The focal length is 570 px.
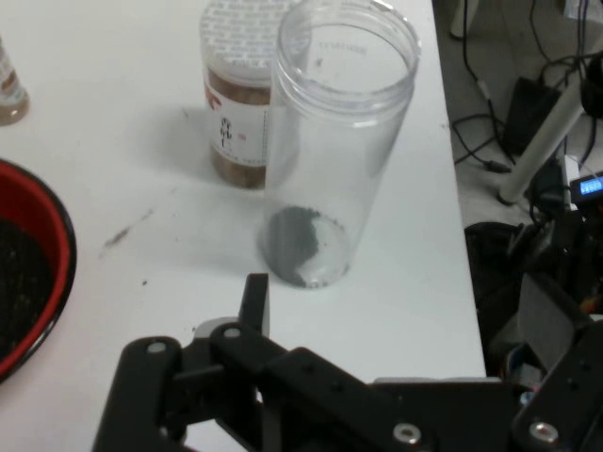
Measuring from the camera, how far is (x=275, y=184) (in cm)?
30.5

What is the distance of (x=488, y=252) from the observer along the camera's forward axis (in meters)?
0.85

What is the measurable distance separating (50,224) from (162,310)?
84 mm

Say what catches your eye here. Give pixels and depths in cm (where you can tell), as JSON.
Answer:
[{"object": "clear lidless jar", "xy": [330, 152]}, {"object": "spice jar", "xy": [240, 104], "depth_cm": 33.7}]

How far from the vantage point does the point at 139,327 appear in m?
0.35

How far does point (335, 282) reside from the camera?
1.246 ft

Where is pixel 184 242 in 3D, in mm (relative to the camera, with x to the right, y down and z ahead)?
(-80, 12, 386)

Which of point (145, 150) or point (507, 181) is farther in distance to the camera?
point (507, 181)

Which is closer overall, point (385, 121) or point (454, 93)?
point (385, 121)

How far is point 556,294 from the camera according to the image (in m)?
0.16

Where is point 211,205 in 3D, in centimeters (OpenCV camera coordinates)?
(-6.4, -1.4, 40.2)

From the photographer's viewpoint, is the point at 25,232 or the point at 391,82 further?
the point at 25,232

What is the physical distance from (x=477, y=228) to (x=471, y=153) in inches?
12.10

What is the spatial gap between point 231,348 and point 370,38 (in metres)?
0.18

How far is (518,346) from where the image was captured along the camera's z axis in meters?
0.73

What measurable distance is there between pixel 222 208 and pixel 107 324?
0.356ft

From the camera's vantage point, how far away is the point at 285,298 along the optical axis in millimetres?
371

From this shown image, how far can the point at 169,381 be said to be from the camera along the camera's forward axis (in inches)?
4.81
